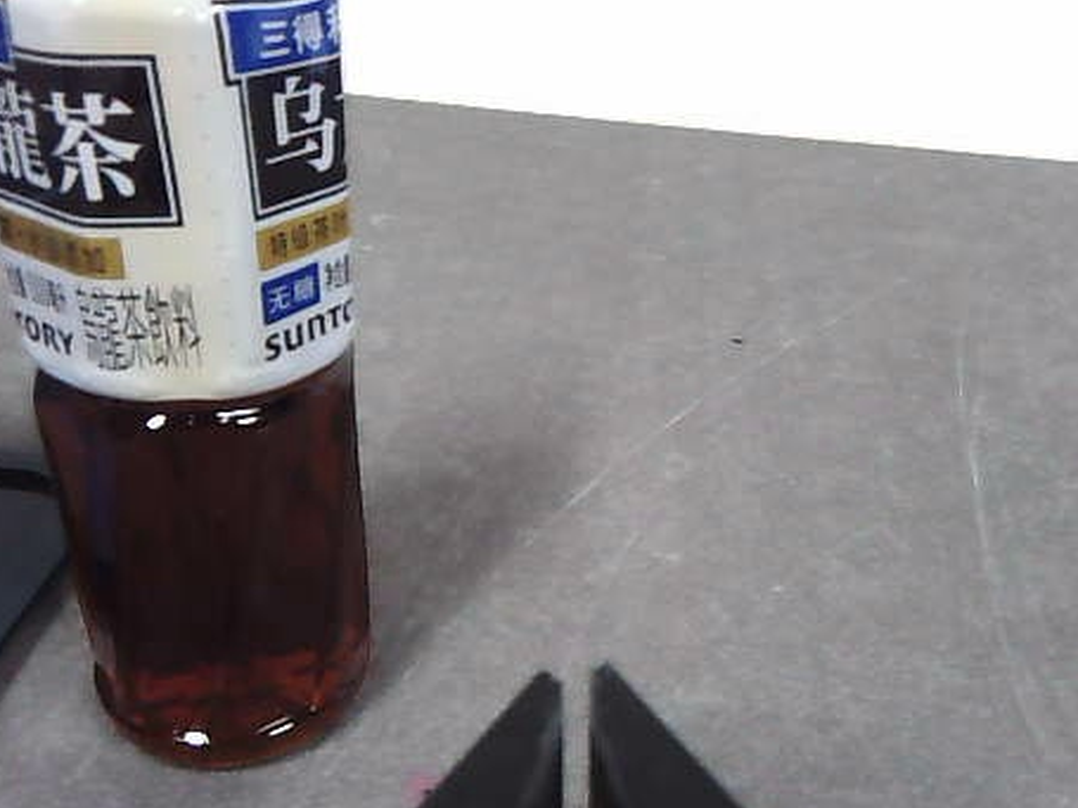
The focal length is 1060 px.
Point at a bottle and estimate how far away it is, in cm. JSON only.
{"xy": [150, 27], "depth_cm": 16.2}
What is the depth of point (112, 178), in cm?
17.1
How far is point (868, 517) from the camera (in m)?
0.352
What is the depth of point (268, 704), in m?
0.239
